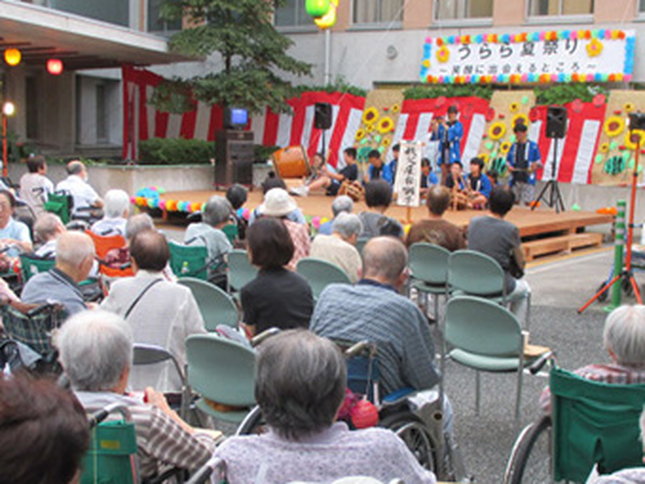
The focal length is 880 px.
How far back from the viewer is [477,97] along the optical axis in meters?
16.1

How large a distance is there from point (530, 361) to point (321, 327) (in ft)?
4.98

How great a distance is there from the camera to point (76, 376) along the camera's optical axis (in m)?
2.79

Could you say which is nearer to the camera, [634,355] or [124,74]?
[634,355]

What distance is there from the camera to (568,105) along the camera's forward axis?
49.4 feet

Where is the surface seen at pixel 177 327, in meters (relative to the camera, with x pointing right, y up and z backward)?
(-0.66, -0.39, -4.08)

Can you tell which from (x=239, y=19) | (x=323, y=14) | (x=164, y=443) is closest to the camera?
(x=164, y=443)

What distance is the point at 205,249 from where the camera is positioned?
254 inches

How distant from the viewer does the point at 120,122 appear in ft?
72.7

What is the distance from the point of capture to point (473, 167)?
1477 centimetres

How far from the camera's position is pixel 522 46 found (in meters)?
15.8

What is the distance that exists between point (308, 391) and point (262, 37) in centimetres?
1573

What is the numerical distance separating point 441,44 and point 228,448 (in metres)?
15.4

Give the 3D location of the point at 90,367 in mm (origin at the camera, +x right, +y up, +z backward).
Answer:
(-720, -389, -2773)

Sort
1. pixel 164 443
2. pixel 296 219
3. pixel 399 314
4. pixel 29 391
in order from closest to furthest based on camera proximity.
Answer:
pixel 29 391 < pixel 164 443 < pixel 399 314 < pixel 296 219

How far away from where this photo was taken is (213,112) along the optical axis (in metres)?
19.6

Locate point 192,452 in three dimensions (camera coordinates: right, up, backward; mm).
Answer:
(-409, -664, -2798)

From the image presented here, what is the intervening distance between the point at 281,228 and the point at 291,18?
52.6 feet

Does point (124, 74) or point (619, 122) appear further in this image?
point (124, 74)

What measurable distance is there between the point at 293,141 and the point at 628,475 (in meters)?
16.7

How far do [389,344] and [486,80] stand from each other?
13363 mm

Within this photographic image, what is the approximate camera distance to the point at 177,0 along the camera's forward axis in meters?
17.2

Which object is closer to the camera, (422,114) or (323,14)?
(323,14)
